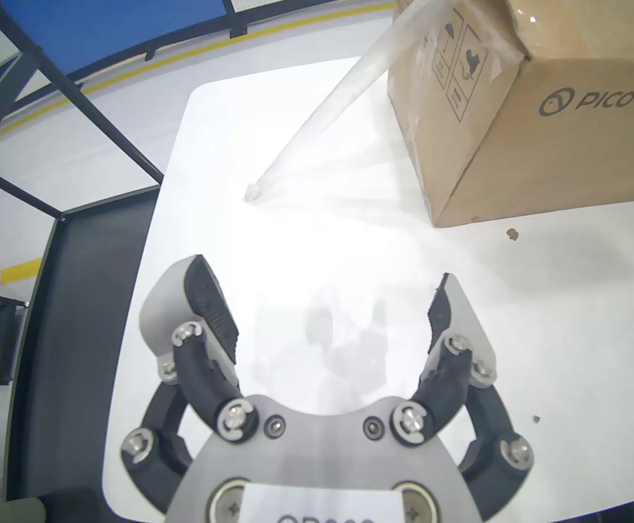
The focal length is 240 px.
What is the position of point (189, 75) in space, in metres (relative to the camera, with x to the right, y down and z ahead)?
(-0.930, -1.315, 1.582)

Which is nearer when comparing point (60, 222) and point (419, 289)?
point (419, 289)

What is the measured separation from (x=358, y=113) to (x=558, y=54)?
0.262 metres

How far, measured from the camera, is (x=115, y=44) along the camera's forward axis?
1.649 m

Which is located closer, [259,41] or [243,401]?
[243,401]

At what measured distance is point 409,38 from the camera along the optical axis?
0.548 ft

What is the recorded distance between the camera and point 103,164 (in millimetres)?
1291

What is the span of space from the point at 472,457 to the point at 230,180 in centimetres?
34.5

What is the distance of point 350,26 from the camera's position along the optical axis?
1509mm

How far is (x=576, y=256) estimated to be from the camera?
216 mm

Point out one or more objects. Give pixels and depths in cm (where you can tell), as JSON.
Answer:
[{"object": "clear tape strip", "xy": [320, 113]}, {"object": "small brown scrap", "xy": [512, 234], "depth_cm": 23.4}]

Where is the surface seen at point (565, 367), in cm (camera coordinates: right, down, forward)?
(20.8, 9.0, 18.4)

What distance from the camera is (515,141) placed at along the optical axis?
149 mm

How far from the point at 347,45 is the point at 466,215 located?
1791 mm

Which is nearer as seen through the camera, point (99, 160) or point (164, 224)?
point (164, 224)

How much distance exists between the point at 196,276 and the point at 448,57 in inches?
8.80

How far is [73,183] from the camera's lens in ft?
4.129

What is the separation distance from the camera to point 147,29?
162.4 cm
